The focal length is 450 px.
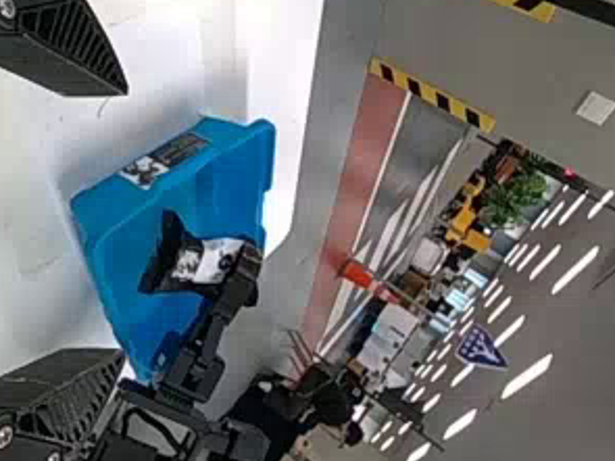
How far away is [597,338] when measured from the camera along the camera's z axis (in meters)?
4.730

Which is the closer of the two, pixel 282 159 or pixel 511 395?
pixel 282 159

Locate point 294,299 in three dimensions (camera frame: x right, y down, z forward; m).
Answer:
(-0.123, 0.659, 4.347)

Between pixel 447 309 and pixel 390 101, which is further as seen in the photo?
pixel 447 309

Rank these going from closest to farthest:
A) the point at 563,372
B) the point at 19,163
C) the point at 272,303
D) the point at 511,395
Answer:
the point at 19,163 → the point at 272,303 → the point at 563,372 → the point at 511,395

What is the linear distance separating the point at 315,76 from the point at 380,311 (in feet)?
20.188

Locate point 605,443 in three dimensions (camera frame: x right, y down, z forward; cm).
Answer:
(231.4, 165.5, 361.1)

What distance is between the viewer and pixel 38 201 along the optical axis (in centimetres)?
38.0

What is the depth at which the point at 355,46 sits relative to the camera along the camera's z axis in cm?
242.1

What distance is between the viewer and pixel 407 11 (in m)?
2.353

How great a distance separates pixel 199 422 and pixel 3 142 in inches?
14.10

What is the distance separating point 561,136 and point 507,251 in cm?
764.2

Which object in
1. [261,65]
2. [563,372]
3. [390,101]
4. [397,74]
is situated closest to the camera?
[261,65]

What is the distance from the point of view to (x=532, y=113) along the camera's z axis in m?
2.286

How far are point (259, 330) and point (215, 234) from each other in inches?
135.16

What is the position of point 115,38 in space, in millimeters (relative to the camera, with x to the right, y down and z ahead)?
(-155, -155, 352)

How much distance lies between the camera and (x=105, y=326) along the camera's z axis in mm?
570

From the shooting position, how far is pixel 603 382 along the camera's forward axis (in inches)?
163.03

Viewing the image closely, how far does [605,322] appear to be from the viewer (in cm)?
479.6

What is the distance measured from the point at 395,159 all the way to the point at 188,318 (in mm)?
3872

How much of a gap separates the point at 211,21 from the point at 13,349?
0.388 metres

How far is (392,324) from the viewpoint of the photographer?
784.1 centimetres

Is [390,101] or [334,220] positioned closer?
[390,101]
